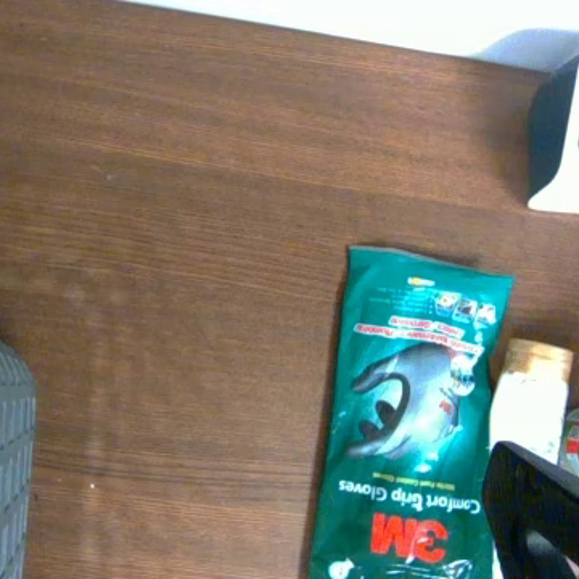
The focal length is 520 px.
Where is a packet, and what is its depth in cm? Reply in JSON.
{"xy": [401, 528], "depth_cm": 40.4}
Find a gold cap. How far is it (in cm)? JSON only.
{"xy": [534, 356], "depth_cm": 41.7}
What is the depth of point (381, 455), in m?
0.42
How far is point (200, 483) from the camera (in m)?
0.42
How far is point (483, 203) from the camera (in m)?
0.48
